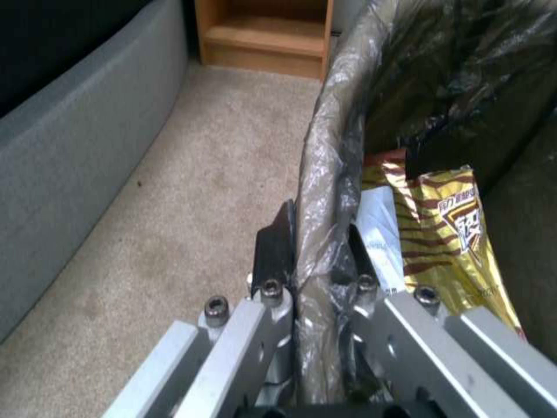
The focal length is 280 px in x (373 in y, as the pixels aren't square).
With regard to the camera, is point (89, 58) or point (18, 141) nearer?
point (18, 141)

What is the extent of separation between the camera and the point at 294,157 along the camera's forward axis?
0.674 meters

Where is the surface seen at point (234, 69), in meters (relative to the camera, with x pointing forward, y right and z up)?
(0.917, -0.139, 0.341)

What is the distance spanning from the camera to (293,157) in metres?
0.668

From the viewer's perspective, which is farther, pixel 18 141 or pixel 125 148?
pixel 125 148

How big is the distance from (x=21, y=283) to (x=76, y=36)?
29.6 centimetres

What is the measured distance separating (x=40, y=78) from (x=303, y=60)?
2.175 ft

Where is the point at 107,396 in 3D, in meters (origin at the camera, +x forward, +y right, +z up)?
(0.369, -0.222, -0.182)

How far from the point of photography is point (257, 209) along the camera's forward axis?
56.9cm

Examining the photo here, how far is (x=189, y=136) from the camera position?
2.319 ft

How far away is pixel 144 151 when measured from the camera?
65.2 cm

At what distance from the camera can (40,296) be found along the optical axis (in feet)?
1.438

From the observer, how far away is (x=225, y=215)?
0.560 m

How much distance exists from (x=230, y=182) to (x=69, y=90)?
299 mm

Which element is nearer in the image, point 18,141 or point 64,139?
point 18,141

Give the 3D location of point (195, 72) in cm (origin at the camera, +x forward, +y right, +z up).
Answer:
(89.3, -25.9, 32.6)

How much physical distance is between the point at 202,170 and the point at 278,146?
18.5cm

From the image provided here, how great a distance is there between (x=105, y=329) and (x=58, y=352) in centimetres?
5.9

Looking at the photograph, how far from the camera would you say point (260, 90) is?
848mm

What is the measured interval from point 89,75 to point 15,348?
32.5cm

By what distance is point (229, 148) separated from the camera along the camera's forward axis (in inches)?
26.92

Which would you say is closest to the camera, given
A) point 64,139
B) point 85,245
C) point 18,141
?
point 18,141

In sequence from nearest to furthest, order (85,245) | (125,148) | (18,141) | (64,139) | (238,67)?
(18,141), (64,139), (85,245), (125,148), (238,67)
